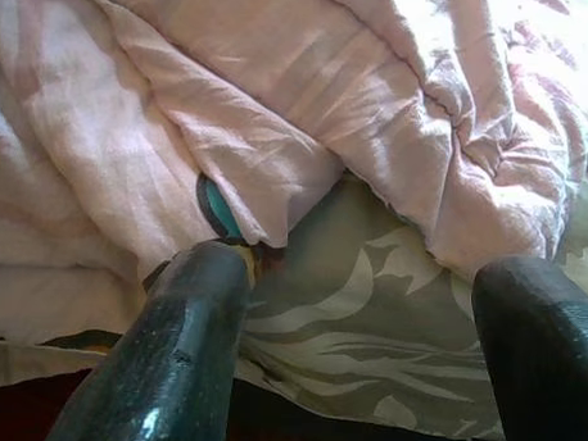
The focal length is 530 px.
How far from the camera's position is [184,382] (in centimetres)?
6.1

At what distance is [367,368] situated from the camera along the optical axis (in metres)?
0.327

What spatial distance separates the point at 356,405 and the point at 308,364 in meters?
0.068

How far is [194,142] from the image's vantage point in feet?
0.743

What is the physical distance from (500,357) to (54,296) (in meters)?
0.221

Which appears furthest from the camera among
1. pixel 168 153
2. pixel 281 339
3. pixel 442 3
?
pixel 281 339

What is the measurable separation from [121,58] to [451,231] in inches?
6.60

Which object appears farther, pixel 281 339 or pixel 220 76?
pixel 281 339

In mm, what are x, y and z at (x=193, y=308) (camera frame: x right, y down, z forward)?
(-14, 12, 72)

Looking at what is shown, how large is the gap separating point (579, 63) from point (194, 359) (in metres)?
0.292

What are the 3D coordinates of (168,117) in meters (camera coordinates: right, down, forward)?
(-0.054, -0.045, 0.231)

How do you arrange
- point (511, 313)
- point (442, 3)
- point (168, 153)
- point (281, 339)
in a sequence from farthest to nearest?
point (281, 339), point (442, 3), point (168, 153), point (511, 313)

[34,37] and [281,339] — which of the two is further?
[281,339]

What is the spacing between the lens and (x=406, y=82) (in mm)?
232

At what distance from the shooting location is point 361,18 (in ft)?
0.759

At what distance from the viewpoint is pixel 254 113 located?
0.230 m

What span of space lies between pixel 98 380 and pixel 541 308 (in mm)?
61

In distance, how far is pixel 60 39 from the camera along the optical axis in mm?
238

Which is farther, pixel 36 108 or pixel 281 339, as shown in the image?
pixel 281 339

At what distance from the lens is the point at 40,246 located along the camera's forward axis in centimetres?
23.8

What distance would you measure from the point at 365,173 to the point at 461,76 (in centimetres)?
6.5

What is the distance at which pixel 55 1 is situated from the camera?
24.2 centimetres

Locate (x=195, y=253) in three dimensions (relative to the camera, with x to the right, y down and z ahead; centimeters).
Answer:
(-1.8, 0.6, 9.7)
